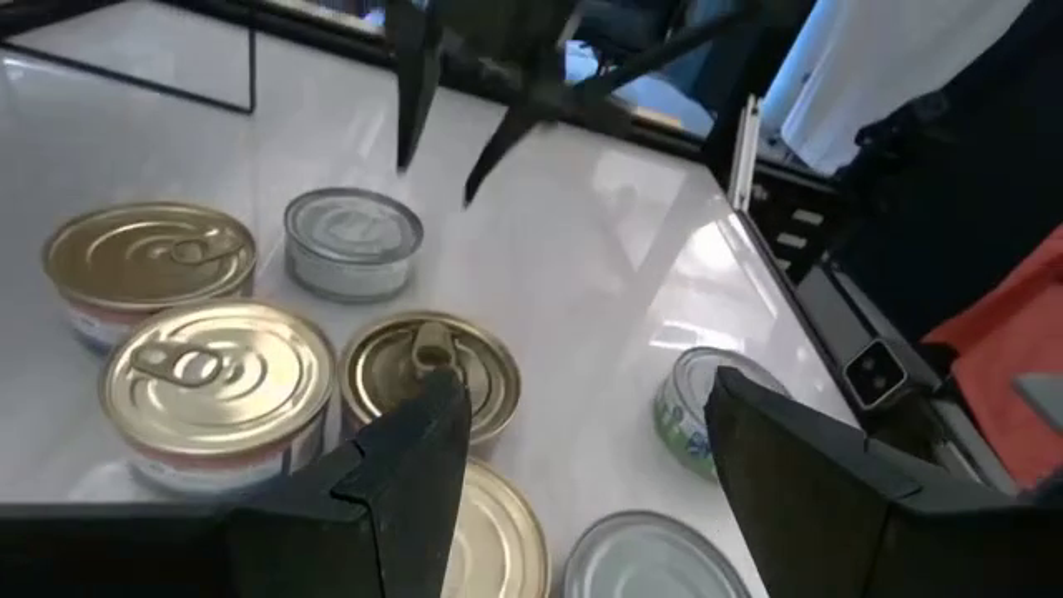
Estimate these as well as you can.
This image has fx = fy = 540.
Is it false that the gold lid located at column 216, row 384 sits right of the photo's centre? yes
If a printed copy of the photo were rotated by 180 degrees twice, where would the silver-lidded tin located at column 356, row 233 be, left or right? left
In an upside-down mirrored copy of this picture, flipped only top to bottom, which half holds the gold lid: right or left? left
